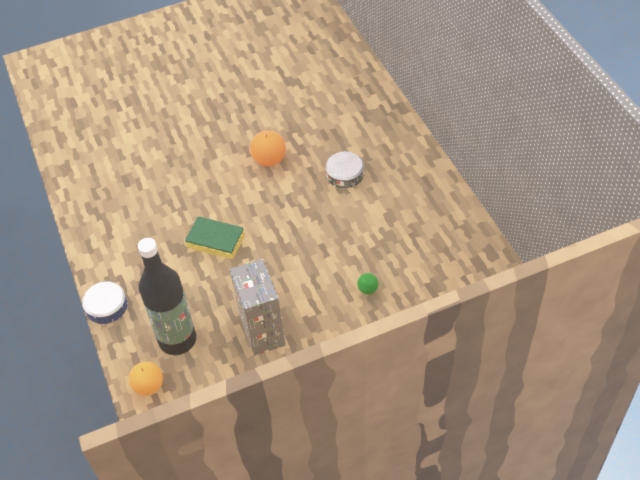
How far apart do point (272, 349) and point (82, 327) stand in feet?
4.265

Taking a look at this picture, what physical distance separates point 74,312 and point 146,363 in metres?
1.305

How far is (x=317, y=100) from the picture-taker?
7.254ft

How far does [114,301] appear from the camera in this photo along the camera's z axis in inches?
72.37

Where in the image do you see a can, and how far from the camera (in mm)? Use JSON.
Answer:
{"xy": [105, 302], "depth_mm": 1838}

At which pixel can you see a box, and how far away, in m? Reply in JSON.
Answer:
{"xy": [258, 306], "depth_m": 1.665}

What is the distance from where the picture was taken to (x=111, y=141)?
216.2 cm

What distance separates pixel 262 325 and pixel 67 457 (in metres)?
1.201

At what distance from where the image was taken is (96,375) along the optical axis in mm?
2801

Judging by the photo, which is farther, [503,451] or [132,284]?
[132,284]

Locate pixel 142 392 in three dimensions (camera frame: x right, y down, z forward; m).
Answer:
(-0.327, 0.281, 1.712)

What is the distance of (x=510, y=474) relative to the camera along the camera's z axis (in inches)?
67.76

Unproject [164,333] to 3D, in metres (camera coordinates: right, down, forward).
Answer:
(-0.290, 0.175, 1.734)

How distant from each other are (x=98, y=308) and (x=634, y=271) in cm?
102.8

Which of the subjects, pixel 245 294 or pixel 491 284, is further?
pixel 245 294

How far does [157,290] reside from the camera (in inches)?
64.49

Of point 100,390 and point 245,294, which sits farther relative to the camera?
point 100,390

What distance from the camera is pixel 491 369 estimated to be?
1351 millimetres

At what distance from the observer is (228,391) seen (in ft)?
3.635
